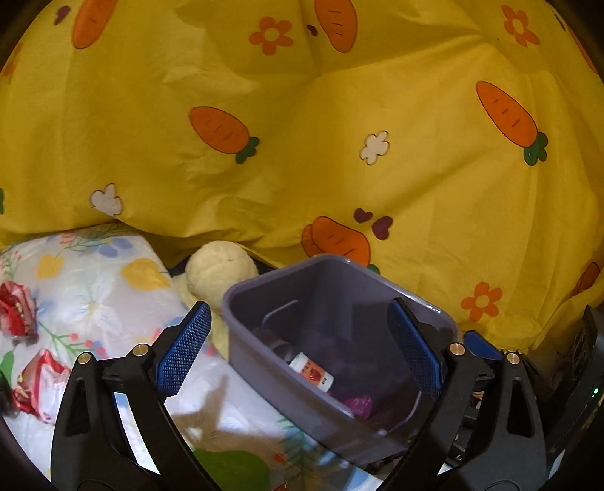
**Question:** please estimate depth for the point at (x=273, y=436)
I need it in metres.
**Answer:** 0.148 meters

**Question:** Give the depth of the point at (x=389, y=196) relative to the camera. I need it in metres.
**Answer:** 0.382 meters

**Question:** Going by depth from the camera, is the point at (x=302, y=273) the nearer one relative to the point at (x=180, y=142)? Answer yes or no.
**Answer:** Yes

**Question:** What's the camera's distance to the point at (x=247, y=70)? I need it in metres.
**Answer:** 0.342 meters

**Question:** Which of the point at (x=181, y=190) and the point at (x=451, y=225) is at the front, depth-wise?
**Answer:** The point at (x=451, y=225)

